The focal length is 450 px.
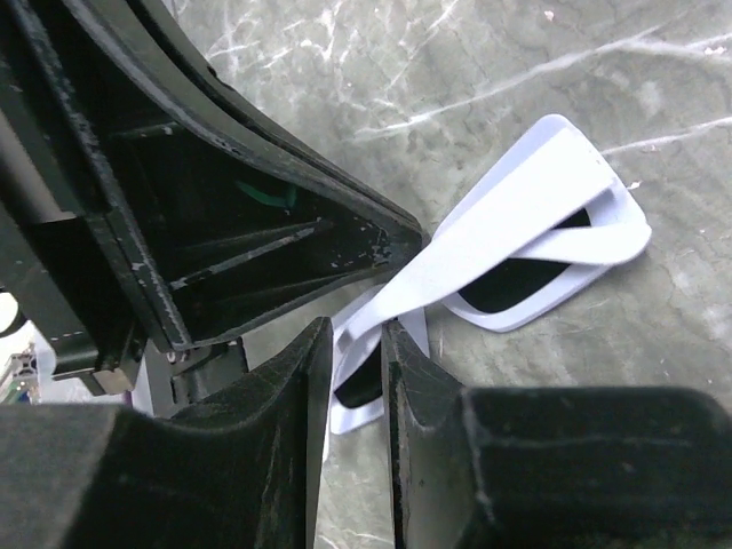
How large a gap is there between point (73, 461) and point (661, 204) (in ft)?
0.431

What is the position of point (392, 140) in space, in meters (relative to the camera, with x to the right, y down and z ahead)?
(0.007, -0.052, 0.178)

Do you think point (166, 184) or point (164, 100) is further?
point (166, 184)

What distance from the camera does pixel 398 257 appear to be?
0.496 ft

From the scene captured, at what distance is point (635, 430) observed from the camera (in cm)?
3.9

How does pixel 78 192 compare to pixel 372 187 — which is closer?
pixel 78 192

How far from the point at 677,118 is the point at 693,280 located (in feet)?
0.136

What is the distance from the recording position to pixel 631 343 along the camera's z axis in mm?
120

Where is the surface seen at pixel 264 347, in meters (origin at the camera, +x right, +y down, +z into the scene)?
(-0.059, 0.041, 0.241)

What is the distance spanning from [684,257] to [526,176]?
0.044 metres

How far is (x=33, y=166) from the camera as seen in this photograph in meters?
0.085

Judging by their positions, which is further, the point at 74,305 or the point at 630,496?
the point at 74,305

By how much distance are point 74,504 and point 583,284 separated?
123 millimetres

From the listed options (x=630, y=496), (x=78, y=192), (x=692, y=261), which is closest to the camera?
(x=630, y=496)

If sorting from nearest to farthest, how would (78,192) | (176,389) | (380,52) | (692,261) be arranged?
(78,192) < (692,261) < (380,52) < (176,389)

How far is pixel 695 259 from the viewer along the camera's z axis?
111 millimetres

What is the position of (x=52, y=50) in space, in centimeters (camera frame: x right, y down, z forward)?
(-5.9, -4.0, 8.1)

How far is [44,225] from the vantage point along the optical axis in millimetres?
94

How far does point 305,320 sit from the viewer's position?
0.217 meters

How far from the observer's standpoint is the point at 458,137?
158 millimetres

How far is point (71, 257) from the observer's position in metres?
0.102

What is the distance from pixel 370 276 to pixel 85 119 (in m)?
0.090
